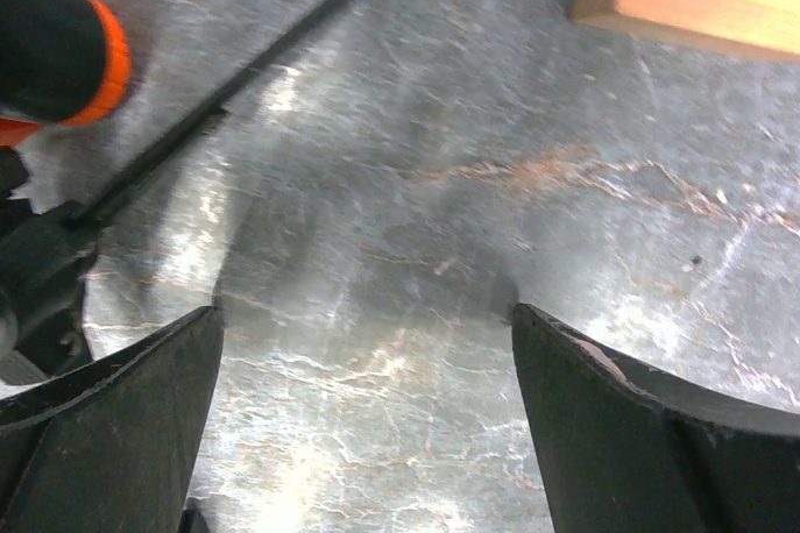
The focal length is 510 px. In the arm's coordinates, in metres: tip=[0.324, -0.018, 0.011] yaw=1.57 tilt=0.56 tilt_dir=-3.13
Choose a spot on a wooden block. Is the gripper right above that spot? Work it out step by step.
Wooden block: at (752, 15)
Going straight down, the gripper lands at: (364, 314)
Error right in the image ≈ 0.079 m
Error up in the image ≈ 0.079 m
Image right, in the arm's axes = (cos(yaw), sin(yaw)) = (cos(1.57), sin(1.57)) = (0.001, 1.000)
Image up, in the arm's axes = (-sin(yaw), cos(yaw)) = (-1.000, 0.001)
Move = error right × image right + error up × image up = 0.079 × (0.001, 1.000) + 0.079 × (-1.000, 0.001) = (-0.079, 0.079) m
Target = tip + move = (0.324, -0.018) + (-0.079, 0.079) = (0.245, 0.061) m
Length of the move = √((-0.079)² + 0.079²) = 0.112 m
Lined up (within 0.02 m)? 0.112 ≥ 0.02, so no
